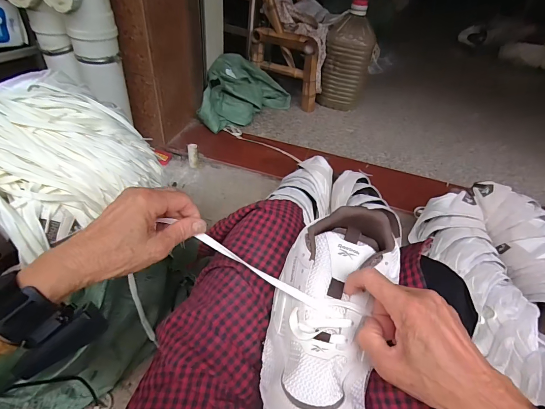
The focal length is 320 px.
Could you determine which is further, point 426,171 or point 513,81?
point 513,81

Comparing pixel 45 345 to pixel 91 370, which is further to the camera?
pixel 91 370

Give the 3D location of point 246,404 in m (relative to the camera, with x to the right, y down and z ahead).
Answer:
(-0.027, 0.211, 0.337)

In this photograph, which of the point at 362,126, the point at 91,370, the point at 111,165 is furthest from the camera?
the point at 362,126

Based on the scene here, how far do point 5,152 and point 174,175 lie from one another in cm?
64.2

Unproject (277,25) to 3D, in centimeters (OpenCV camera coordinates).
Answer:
(1.8, -70.0, 124.6)

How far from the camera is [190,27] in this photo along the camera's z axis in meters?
1.009

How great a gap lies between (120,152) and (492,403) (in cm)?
49.5

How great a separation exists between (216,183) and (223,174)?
0.044m

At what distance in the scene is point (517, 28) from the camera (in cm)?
209.9

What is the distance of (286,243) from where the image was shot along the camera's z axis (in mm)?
405

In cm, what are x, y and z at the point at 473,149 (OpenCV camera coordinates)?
(79.6, -21.9, 126.2)

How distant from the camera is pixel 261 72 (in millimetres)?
1379

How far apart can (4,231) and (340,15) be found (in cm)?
137.8

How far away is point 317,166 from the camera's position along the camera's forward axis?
0.886 m

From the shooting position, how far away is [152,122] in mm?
1043

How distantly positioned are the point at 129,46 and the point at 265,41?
0.572 meters

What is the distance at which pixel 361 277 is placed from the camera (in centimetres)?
30.0

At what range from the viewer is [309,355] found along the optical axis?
0.303 metres

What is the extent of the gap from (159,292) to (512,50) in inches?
104.46

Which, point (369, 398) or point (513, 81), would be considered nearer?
point (369, 398)

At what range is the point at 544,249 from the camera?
0.755 meters

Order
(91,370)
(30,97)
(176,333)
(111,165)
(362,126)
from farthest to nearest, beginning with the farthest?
(362,126)
(91,370)
(30,97)
(111,165)
(176,333)
